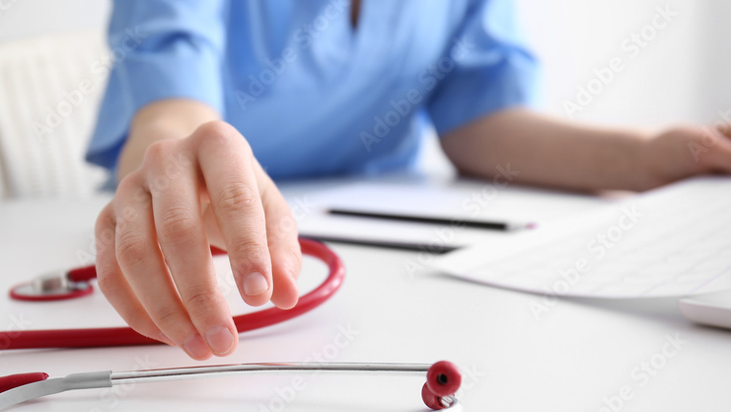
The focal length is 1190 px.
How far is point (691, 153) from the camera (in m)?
0.921
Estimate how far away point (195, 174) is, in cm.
62.4
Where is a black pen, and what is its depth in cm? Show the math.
Position in the image: (431, 219)
Edges: (327, 211), (532, 225)
Size in pixels = sqrt((532 - 327)**2 + (225 - 211)**2) = 205 px
Actual size ~ 14.1 cm
Depth = focal length * actual size / size in pixels = 1190 * 14.1 / 205 = 81.8 cm
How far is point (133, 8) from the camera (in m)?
0.900
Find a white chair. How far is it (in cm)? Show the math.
Position in the image: (45, 112)
Edges: (41, 197), (47, 35)
Size in pixels = sqrt((47 - 41)**2 + (197 - 35)**2) = 162 px
Actual size ~ 17.4 cm
Depth = focal length * actual size / size in pixels = 1190 * 17.4 / 162 = 127.8 cm
